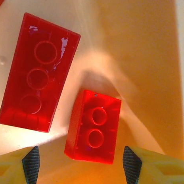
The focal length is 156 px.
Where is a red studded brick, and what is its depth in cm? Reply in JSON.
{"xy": [93, 127], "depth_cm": 11.1}
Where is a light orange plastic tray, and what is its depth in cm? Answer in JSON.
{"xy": [142, 47], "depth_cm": 8.0}
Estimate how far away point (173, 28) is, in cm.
6.1
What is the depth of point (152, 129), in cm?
9.5
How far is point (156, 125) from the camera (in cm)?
9.0
